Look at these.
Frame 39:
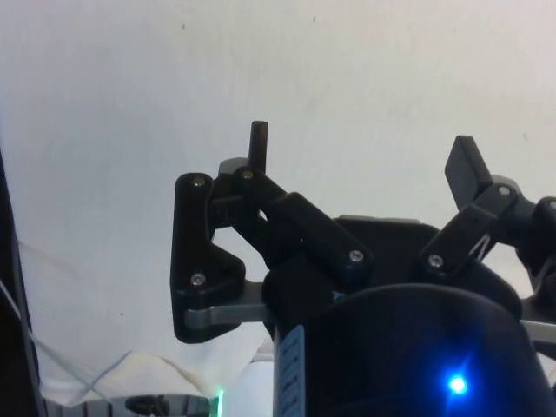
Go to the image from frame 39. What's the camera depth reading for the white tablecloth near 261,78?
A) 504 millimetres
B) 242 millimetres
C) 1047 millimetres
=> A) 504 millimetres
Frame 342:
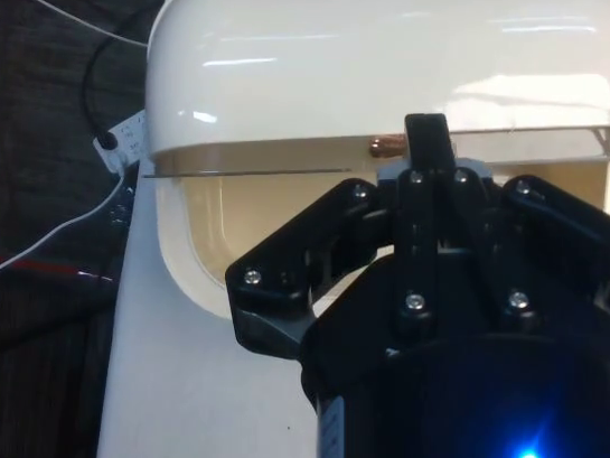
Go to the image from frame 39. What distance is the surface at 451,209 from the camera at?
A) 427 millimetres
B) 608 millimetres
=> B) 608 millimetres
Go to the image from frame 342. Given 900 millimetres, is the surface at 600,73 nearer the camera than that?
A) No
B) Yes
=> B) Yes
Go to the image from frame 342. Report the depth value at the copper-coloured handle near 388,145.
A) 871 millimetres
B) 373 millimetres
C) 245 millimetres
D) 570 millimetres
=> B) 373 millimetres
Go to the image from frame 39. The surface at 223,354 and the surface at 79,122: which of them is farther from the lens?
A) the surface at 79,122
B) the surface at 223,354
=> B) the surface at 223,354
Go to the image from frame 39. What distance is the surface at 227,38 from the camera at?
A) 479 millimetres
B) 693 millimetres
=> A) 479 millimetres
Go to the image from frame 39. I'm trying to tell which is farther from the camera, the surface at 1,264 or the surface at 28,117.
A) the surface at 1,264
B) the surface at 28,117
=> A) the surface at 1,264
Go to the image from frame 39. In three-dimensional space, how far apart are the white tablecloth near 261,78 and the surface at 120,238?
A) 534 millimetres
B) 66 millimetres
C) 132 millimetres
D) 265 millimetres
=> D) 265 millimetres
